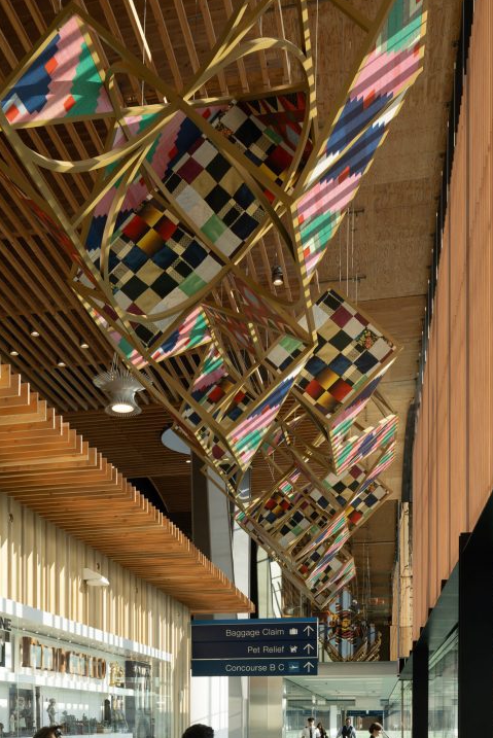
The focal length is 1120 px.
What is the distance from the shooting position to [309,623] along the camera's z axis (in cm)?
1972

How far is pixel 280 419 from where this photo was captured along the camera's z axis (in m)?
13.2

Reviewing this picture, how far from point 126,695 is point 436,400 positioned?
5.71 metres

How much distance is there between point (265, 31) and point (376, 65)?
4054mm

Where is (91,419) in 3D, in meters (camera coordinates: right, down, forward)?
(-2.46, 0.80, 17.68)

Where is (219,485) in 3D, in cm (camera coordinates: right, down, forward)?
(-29, 126, 1212)

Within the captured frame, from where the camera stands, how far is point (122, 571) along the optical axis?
15.3 meters

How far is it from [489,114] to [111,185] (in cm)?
368

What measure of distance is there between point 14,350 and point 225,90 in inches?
250

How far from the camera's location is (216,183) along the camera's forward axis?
243 inches

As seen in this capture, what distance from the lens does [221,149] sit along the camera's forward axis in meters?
4.77

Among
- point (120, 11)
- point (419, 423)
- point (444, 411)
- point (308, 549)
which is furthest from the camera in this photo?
point (419, 423)

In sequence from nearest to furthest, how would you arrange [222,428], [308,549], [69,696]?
[222,428], [69,696], [308,549]

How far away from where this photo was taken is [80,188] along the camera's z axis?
9538 millimetres

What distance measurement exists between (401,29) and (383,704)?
72.5m

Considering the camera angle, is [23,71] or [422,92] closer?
[23,71]

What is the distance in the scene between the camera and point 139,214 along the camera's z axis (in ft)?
21.8

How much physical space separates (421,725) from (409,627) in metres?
5.08

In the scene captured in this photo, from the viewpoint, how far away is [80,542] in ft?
42.5

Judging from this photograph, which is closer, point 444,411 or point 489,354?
point 489,354

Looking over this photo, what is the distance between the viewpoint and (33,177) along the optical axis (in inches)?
181

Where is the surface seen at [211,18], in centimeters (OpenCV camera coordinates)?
(-23, -224, 736)

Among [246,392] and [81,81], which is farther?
[246,392]
